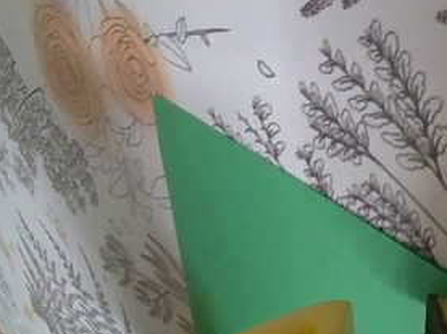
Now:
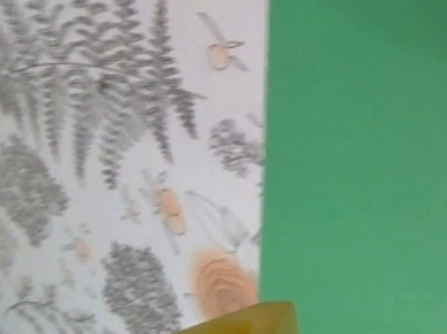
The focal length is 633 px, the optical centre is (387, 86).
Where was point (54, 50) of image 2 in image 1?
[69, 308]
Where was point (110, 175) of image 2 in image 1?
out of view
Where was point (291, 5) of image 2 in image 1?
out of view
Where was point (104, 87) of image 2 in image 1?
out of view
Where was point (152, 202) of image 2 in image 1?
out of view
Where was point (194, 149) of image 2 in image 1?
out of view
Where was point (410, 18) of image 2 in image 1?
out of view
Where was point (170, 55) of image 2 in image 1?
out of view
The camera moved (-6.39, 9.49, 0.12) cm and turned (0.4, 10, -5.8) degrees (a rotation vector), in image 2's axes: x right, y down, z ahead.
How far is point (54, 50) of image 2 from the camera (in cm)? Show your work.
Same point in image 1: (69, 308)
Lens distortion: small
With the camera's turn undone = (69, 308) rotated by (-0.4, -10, 5.8) degrees = (-110, 296)
Shift in y = 296 - 50 = 246 px
Pixels from centre = 296 - 86 = 210 px
Depth = (focal length * move down - pixels from centre * move ahead) / shift = (633 * 9.49 - 210 * 0.12) / 246 = (6007.17 - 25.2) / 246 = 5981.97 / 246 = 24.3 cm
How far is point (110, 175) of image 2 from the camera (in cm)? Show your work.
Same point in image 1: out of view, so can't triangulate
Depth by eye ~ 24.0 cm
